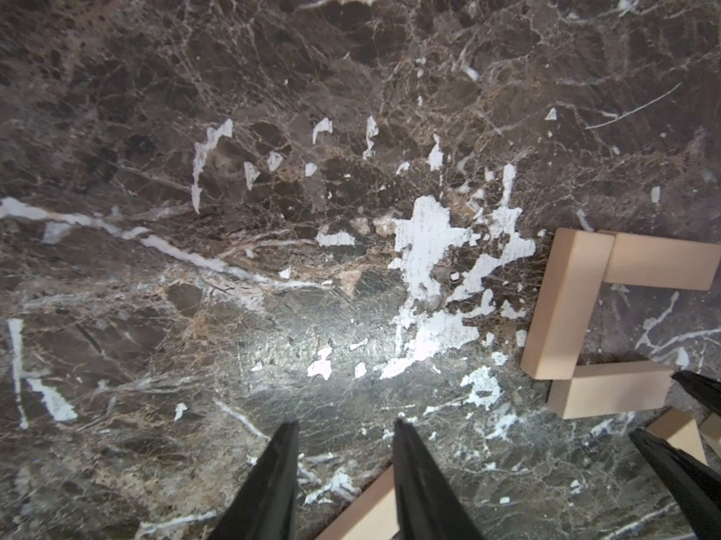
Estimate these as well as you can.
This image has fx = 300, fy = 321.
| the bottom block at (676, 428) forward offset from the fingertips along the approach axis | 0.097 metres |
| side offset from the jaws to the bottom block at (676, 428) | 0.258 metres to the right |
